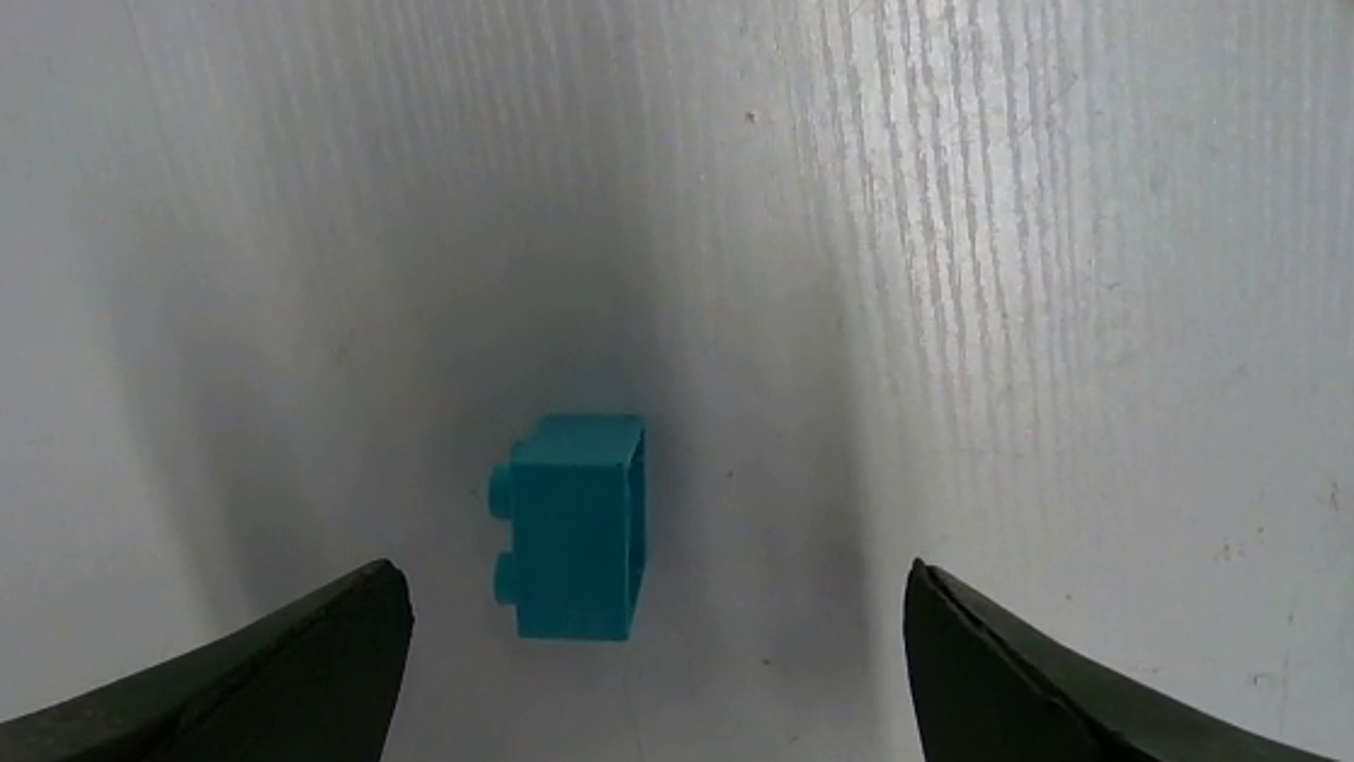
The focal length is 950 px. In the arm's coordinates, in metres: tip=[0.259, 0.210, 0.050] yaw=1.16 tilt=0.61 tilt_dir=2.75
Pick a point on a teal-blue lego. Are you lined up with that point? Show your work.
Teal-blue lego: at (566, 488)
Spot straight below the gripper: (665, 508)
Gap right in the picture ≈ -0.015 m
Gap up in the picture ≈ 0.013 m
Picture right, in the arm's axes = (cos(yaw), sin(yaw)) = (cos(1.16), sin(1.16)) = (0.399, 0.917)
Picture up, in the arm's axes = (-sin(yaw), cos(yaw)) = (-0.917, 0.399)
Move = gap right * picture right + gap up * picture up = -0.015 * (0.399, 0.917) + 0.013 * (-0.917, 0.399) = (-0.018, -0.009) m
Target = tip + move = (0.259, 0.210) + (-0.018, -0.009) = (0.241, 0.201) m
Length of the move = sqrt((-0.018)^2 + (-0.009)^2) = 0.02012 m
Lined up (within 0.02 m)? 0.02012 >= 0.02, so no
